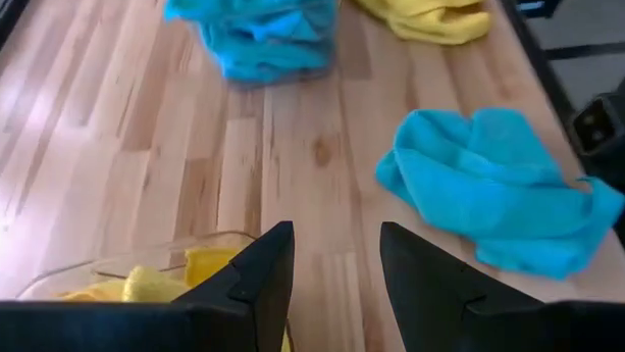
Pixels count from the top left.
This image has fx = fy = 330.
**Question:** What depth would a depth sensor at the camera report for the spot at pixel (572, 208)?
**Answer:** About 0.270 metres

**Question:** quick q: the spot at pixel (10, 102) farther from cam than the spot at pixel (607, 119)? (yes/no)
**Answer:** Yes

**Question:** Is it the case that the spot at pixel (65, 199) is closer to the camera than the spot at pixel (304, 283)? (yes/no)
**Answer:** No

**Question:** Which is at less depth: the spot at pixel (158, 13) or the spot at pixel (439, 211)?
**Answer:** The spot at pixel (439, 211)

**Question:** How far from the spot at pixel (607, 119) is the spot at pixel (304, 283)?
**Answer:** About 0.305 metres

